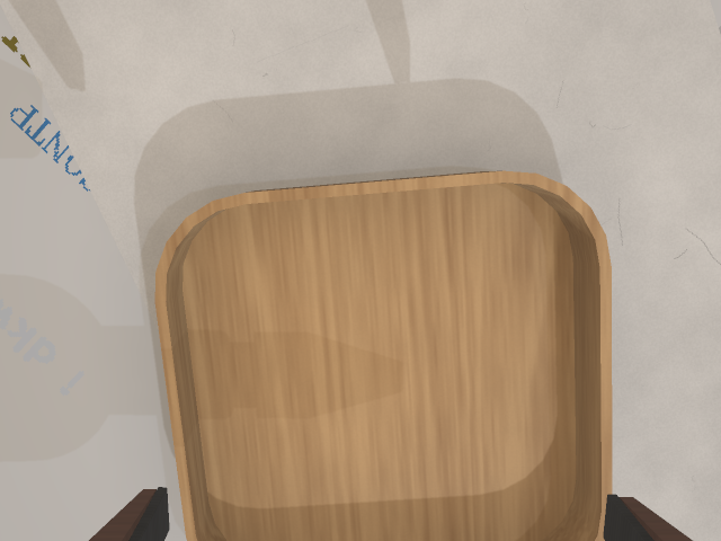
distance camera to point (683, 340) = 21.9 centimeters
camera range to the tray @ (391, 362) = 21.3 centimeters
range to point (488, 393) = 21.6 centimeters
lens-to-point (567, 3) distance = 19.9 centimeters
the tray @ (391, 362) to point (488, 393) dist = 3.7 centimeters
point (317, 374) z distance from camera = 21.2 centimeters
